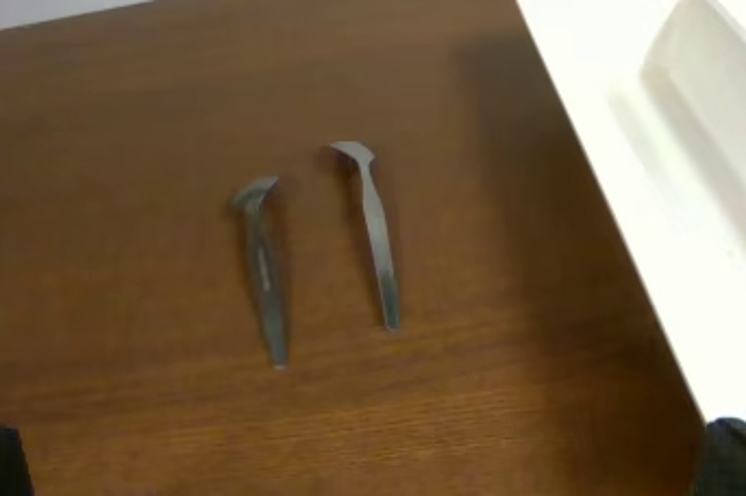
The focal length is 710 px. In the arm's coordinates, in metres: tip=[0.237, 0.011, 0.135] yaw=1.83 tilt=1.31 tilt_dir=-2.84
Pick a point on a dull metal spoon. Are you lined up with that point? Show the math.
Dull metal spoon: at (349, 146)
Where the gripper would land if lowered vertically: below the picture
Gap right in the picture ≈ -0.034 m
Gap up in the picture ≈ 0.267 m
Picture right, in the arm's axes = (cos(yaw), sin(yaw)) = (cos(1.83), sin(1.83)) = (-0.256, 0.967)
Picture up, in the arm's axes = (-sin(yaw), cos(yaw)) = (-0.967, -0.256)
Move = gap right × picture right + gap up × picture up = -0.034 × (-0.256, 0.967) + 0.267 × (-0.967, -0.256) = (-0.249, -0.101) m
Goal = tip + move = (0.237, 0.011) + (-0.249, -0.101) = (-0.012, -0.090) m
Distance to move = √((-0.249)² + (-0.101)²) = 0.269 m
Lined up (within 0.02 m)? 0.269 ≥ 0.02, so no
